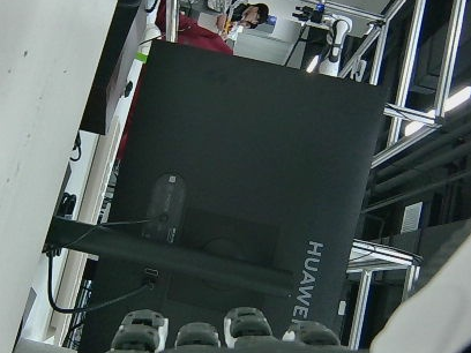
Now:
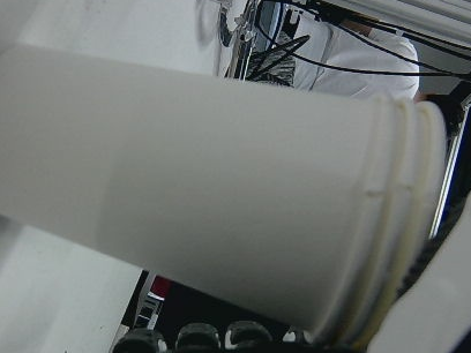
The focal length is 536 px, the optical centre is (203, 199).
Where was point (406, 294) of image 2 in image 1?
on the gripper
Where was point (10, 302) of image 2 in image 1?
out of view
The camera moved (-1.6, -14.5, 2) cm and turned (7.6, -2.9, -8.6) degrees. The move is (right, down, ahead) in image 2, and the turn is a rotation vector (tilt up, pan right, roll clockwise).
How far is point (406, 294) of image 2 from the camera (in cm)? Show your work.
Same point in image 1: it moves with the camera, so can't triangulate
Depth by eye ≈ 8.8 cm
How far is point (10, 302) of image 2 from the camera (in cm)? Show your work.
Same point in image 1: out of view, so can't triangulate
Depth by eye ≈ 23.5 cm
